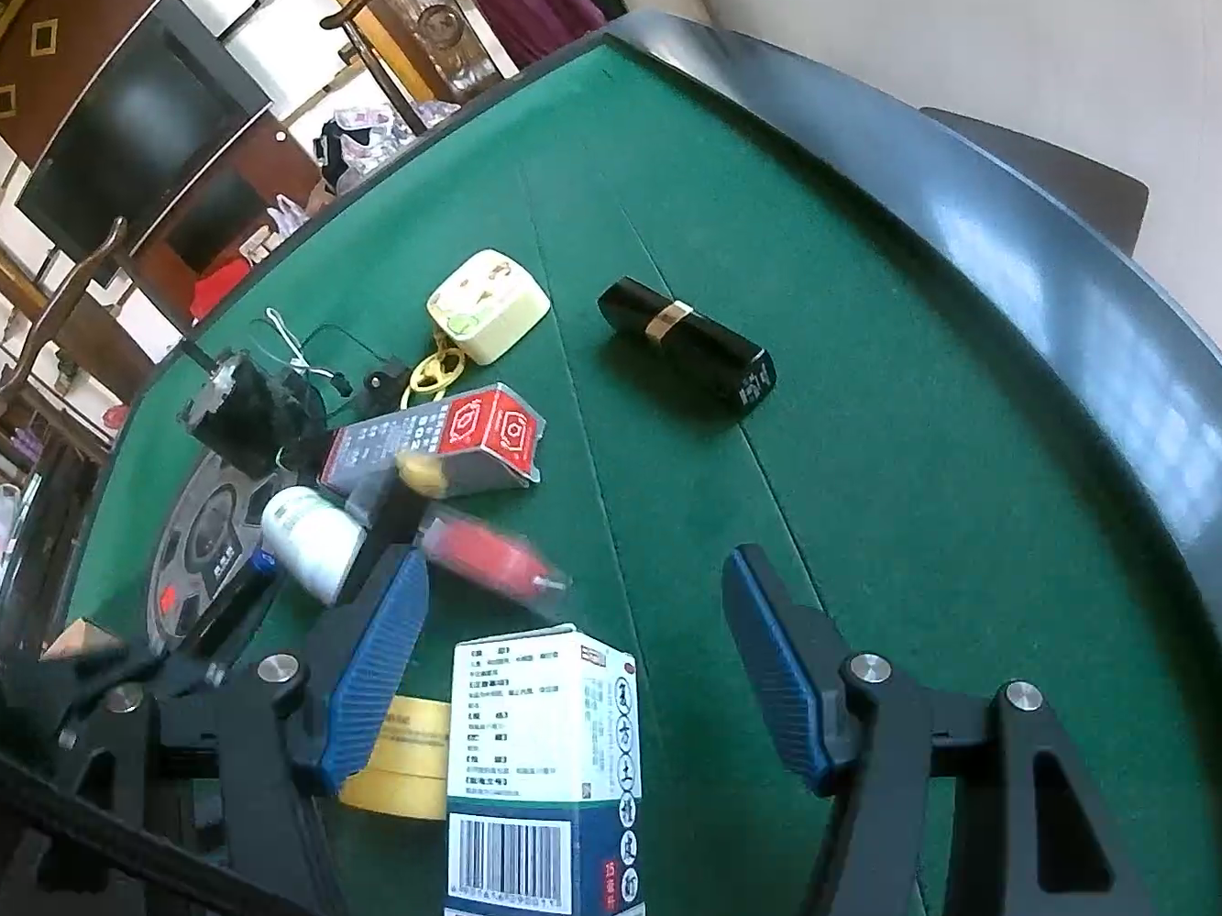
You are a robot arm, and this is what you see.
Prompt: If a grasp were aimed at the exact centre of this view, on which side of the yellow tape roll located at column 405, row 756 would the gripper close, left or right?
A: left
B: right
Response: B: right

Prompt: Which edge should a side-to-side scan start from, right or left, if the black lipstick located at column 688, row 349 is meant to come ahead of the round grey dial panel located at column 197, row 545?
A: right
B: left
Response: A: right

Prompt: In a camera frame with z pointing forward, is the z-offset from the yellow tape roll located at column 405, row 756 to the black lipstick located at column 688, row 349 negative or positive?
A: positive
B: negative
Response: A: positive

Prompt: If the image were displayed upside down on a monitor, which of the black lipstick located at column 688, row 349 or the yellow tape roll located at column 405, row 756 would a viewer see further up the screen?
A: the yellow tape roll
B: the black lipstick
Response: A: the yellow tape roll

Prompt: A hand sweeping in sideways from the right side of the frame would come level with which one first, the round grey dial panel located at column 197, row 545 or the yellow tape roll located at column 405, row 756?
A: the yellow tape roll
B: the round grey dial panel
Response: A: the yellow tape roll

